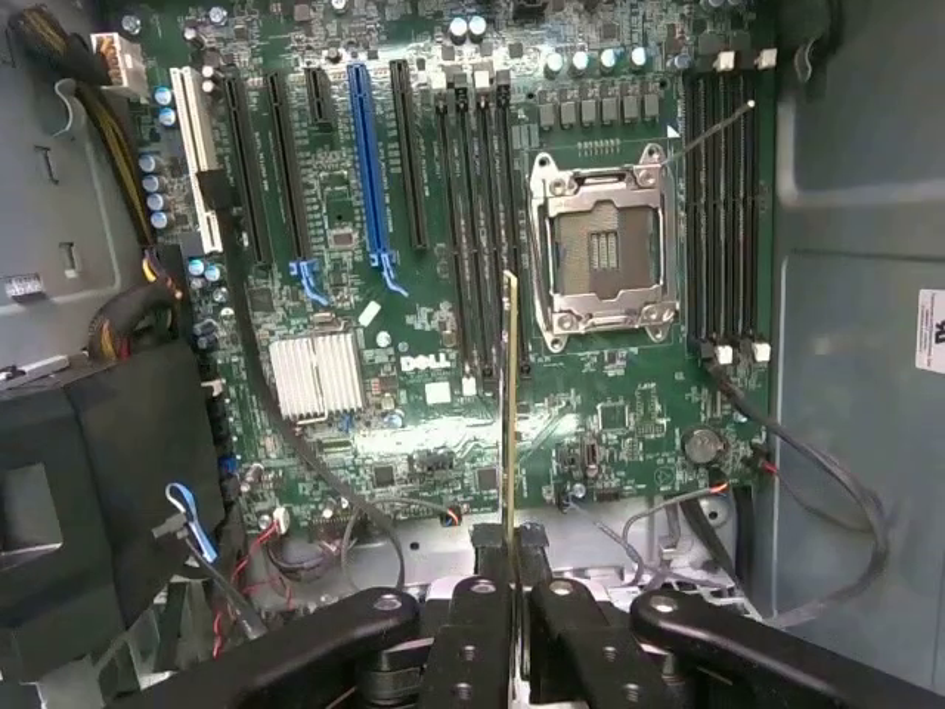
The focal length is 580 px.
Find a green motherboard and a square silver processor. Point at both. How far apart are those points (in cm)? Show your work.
Green motherboard: pixel (392, 139), depth: about 29.2 cm
Square silver processor: pixel (601, 237), depth: about 30.4 cm
Difference across the image: about 11.8 cm
Depth difference = 30.4 - 29.2 = 1.2 cm
Distance = sqrt(difference across the image^2 + depth difference^2) = sqrt(11.8^2 + 1.2^2) = 11.9 cm
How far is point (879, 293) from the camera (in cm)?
23.8
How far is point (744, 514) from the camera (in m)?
0.361
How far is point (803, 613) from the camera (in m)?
0.298
